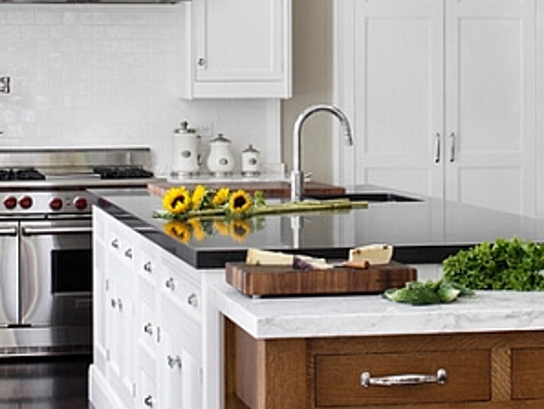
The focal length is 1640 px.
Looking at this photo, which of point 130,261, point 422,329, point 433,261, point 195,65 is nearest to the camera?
point 422,329

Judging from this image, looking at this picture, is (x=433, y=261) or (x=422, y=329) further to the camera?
(x=433, y=261)

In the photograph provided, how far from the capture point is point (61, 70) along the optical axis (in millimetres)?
8763

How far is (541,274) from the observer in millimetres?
4142

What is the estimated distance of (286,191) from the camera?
6849 mm

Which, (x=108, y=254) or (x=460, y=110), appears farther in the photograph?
(x=460, y=110)

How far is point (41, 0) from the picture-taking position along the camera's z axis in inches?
329

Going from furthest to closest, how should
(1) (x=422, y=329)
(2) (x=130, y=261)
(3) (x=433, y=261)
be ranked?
(2) (x=130, y=261)
(3) (x=433, y=261)
(1) (x=422, y=329)

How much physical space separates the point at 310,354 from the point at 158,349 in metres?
1.65

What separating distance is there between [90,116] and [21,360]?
1399mm

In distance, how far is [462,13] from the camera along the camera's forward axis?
29.7ft

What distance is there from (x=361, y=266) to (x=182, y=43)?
4.89 meters

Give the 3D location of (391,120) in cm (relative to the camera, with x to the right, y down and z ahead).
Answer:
(66, -46, 899)

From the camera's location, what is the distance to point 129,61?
8.82 meters

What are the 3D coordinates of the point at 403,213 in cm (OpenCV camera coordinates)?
(45, 3, 558)

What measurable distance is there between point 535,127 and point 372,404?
567cm

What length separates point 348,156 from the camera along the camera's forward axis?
8.94m

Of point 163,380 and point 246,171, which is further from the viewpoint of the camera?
point 246,171

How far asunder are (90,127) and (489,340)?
17.5 ft

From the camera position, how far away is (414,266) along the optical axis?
14.2ft

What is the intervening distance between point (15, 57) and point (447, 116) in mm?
2381

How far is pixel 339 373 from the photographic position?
3720 mm

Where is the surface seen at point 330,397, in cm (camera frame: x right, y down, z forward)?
(13, 44, 372)
